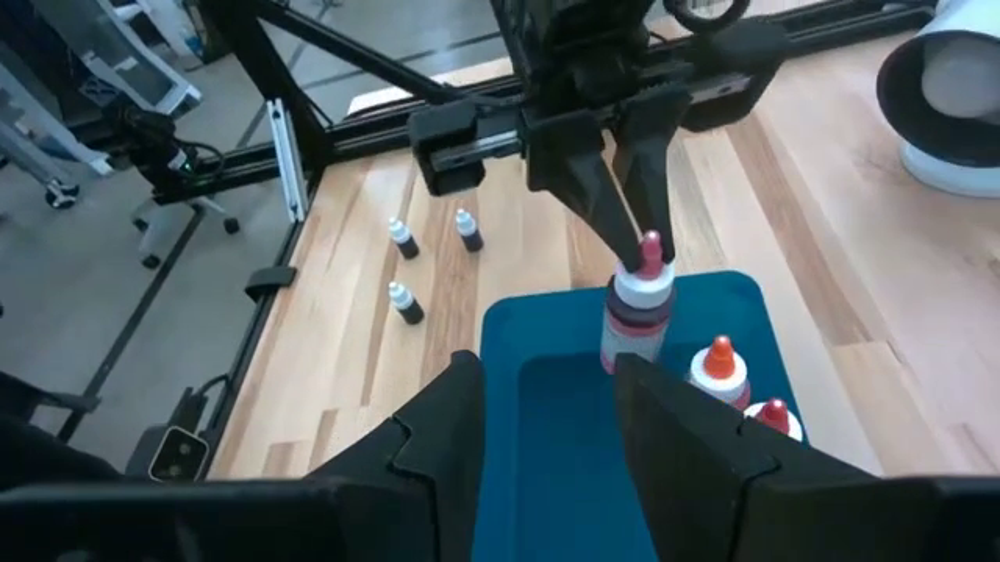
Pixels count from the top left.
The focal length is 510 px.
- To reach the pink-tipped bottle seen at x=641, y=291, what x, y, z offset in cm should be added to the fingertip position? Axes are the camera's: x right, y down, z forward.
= [5.4, -1.5, 12.6]
